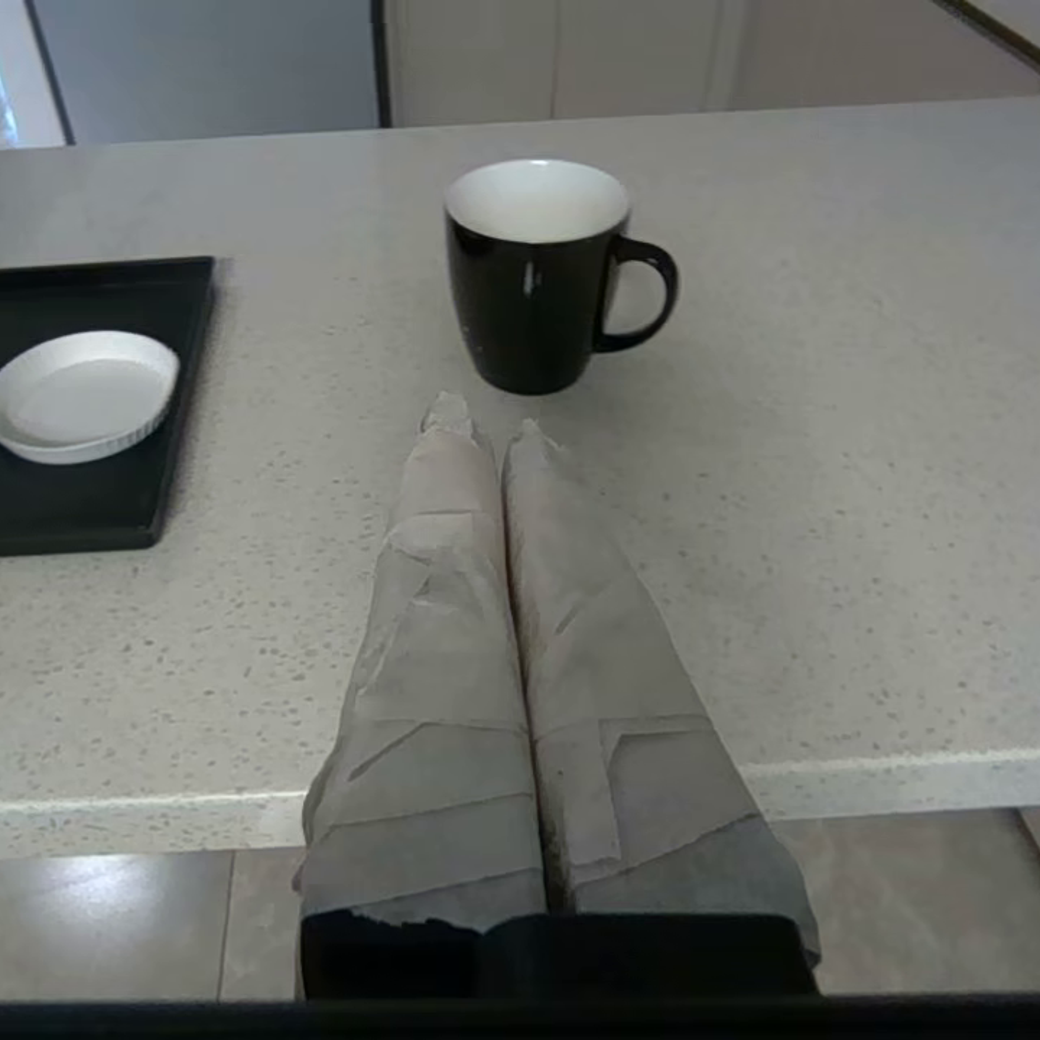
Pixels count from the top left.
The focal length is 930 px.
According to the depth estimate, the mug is 0.415 metres from the camera.
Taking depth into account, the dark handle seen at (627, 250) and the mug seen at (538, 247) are 0.054 metres apart.
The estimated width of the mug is 0.094 metres.
